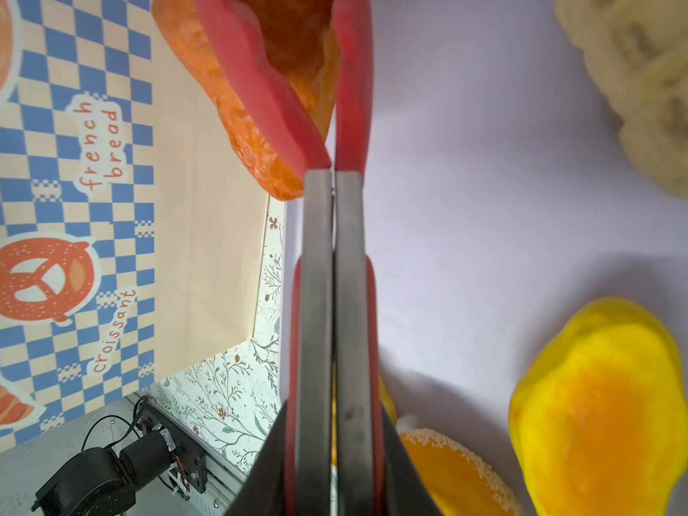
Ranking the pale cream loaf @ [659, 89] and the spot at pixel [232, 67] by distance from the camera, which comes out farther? The pale cream loaf @ [659, 89]
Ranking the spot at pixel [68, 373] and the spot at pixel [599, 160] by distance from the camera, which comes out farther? The spot at pixel [68, 373]
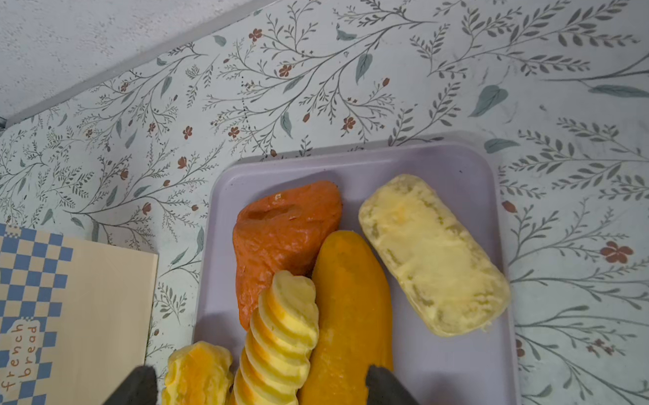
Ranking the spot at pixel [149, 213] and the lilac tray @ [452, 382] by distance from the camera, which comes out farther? The spot at pixel [149, 213]
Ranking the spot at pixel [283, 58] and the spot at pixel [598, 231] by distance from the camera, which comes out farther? The spot at pixel [283, 58]
